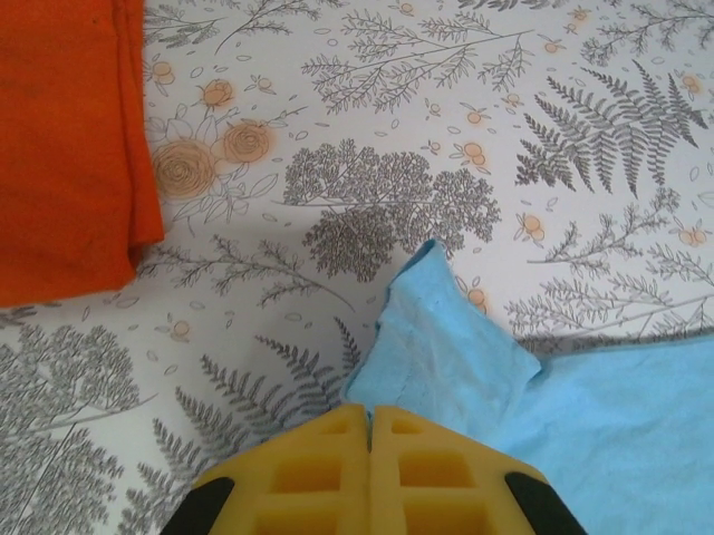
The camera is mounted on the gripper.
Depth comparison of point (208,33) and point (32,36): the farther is point (208,33).
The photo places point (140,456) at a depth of 210 mm.
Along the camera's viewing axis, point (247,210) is 251 mm out.
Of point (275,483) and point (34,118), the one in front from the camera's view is point (275,483).
